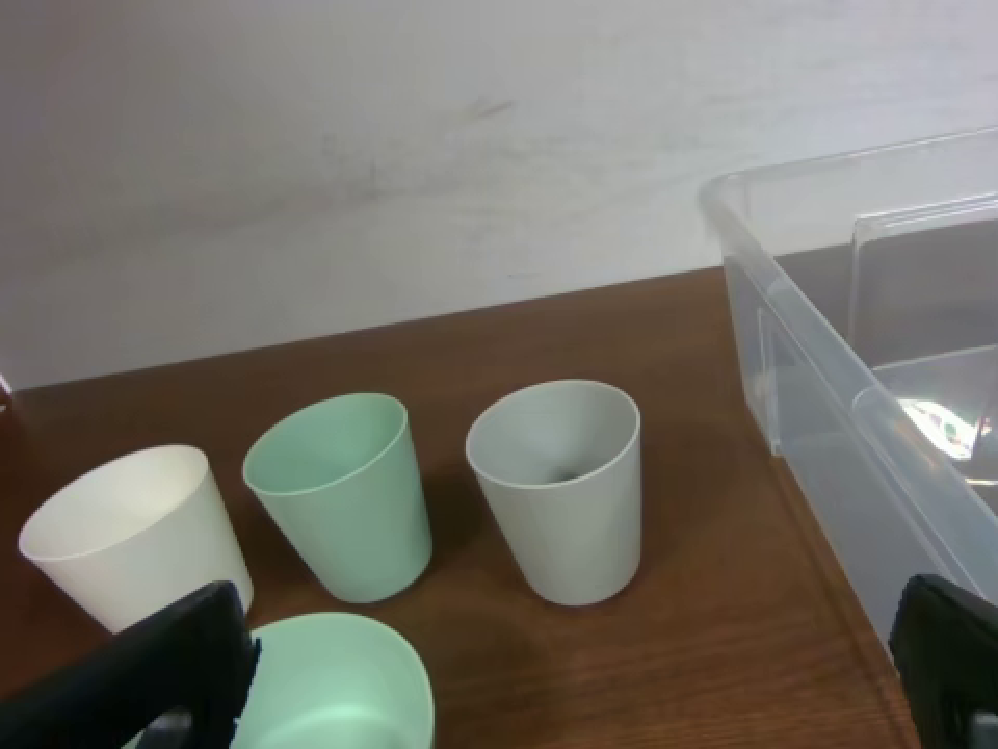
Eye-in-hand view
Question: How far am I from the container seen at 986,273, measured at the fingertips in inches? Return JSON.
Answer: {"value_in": 16.1}

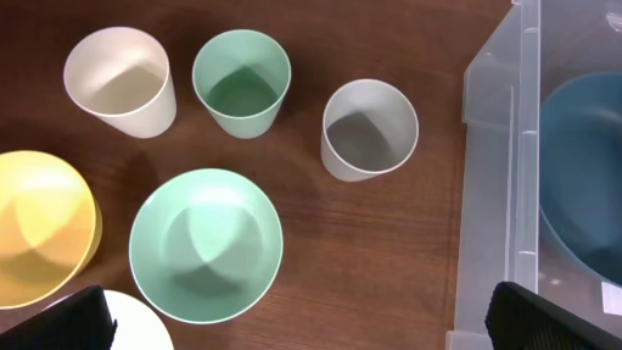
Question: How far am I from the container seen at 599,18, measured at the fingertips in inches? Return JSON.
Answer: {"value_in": 15.4}

